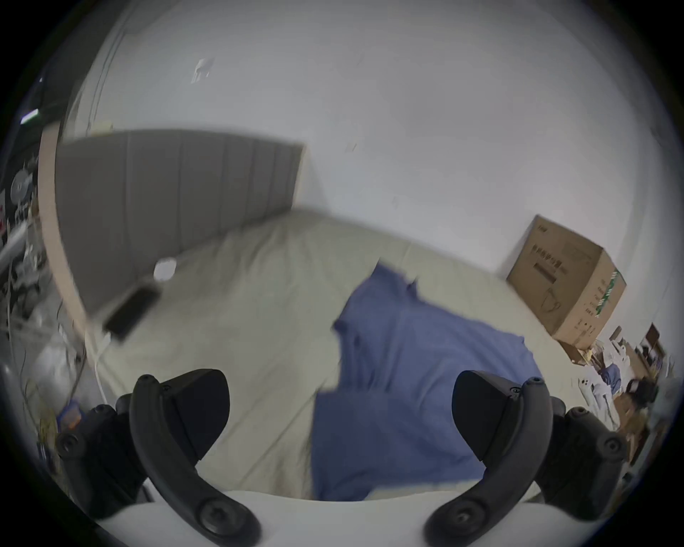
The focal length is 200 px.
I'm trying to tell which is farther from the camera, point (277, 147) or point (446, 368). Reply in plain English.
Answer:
That would be point (277, 147).
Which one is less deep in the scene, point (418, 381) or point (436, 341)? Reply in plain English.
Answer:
Point (418, 381) is closest.
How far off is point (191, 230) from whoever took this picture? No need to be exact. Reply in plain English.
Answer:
It's 471 millimetres away.
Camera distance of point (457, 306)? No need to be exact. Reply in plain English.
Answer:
Around 602 millimetres.
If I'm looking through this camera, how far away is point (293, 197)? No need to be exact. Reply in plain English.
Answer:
Somewhere near 1110 millimetres.
